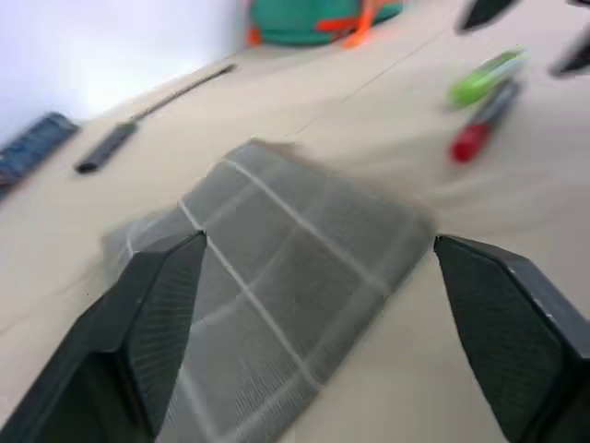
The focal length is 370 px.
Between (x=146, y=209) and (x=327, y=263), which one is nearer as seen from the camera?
(x=327, y=263)

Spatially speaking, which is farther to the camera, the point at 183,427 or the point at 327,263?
the point at 327,263

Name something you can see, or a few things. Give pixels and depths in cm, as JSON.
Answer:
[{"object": "green marker", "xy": [486, 76], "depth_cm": 32.5}]

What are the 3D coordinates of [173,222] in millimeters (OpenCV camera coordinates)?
(-90, 0, 273)

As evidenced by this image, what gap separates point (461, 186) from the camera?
0.233m

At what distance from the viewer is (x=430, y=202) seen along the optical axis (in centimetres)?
22.7

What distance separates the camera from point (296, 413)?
15.1 centimetres

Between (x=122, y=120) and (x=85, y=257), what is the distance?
33.1 centimetres

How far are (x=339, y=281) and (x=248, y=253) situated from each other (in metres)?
0.063

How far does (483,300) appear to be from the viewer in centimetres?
7.8

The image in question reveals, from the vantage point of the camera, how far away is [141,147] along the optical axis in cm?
43.5

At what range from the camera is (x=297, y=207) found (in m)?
0.240

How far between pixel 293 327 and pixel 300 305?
0.51 inches

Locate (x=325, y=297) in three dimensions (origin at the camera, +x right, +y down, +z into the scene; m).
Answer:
(0.017, 0.039, 0.188)

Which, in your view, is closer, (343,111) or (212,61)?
(343,111)

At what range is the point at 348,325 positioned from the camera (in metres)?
0.175

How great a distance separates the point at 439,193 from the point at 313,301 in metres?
0.112

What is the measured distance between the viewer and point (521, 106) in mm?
293
